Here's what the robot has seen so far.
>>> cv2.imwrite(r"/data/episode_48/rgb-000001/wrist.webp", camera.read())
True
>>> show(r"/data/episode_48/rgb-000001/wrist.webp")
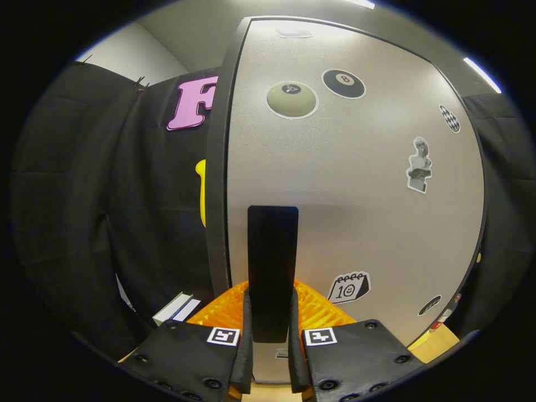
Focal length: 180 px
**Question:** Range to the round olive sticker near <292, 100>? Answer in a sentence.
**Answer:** It's roughly 0.132 m from the lens.

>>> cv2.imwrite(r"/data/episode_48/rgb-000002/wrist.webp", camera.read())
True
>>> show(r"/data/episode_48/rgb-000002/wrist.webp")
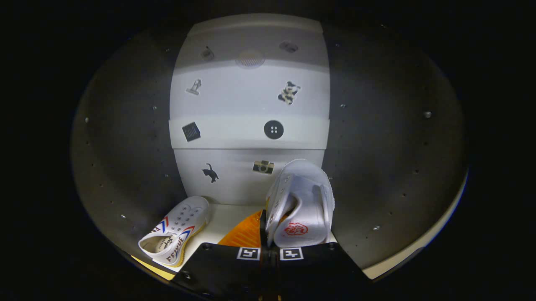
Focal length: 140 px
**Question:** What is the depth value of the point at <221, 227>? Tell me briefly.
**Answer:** About 0.228 m from the camera.

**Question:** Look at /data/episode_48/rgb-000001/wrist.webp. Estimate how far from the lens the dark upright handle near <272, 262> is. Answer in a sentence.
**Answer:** It's roughly 0.103 m from the lens.

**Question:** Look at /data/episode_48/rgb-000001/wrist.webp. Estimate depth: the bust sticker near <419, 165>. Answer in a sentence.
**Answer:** It's about 0.128 m away.

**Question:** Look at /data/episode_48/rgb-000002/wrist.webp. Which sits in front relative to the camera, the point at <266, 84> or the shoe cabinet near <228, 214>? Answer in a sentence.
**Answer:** The point at <266, 84> is nearer.

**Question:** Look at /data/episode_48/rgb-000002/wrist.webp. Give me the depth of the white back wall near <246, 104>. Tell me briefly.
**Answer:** Approximately 0.239 m.

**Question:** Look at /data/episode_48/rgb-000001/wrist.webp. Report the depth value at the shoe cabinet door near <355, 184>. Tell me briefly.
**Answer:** About 0.132 m.

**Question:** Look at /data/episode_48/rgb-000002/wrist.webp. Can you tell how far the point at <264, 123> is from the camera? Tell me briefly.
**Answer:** Close to 0.254 m.

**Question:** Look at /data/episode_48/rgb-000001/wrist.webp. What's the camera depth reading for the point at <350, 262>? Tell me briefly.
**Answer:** About 0.135 m.

